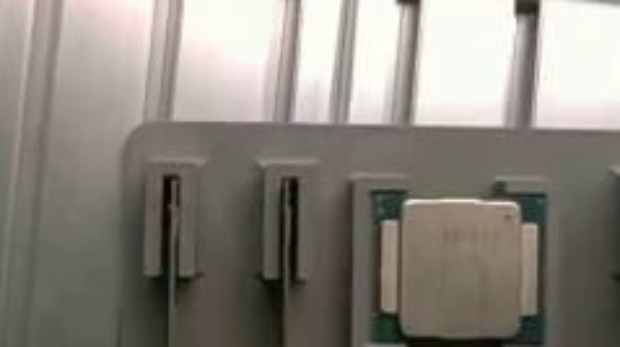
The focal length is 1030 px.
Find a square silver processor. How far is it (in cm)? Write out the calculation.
Pixel: (460, 247)
Opposite edges: (460, 200), (460, 337)
Span in the image = 337 - 200 = 137 px
Actual span ≈ 4.3 cm
Depth = focal length · actual span / span in the image = 1030 · 4.3 / 137 = 32.3 cm
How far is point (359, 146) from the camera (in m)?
0.333
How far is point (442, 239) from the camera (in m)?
0.317
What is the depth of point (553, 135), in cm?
33.4
